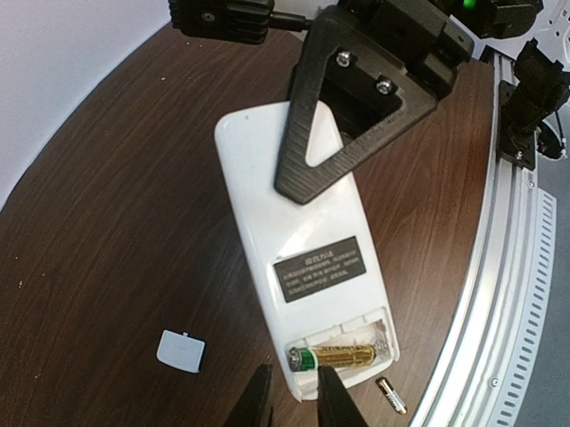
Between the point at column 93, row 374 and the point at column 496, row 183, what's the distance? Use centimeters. 56.7 cm
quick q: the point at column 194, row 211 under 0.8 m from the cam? Yes
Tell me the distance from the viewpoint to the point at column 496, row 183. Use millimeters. 342 mm
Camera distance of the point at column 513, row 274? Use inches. 11.5 in
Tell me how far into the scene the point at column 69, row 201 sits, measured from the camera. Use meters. 0.365 m
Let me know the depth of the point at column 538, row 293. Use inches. 10.9 in
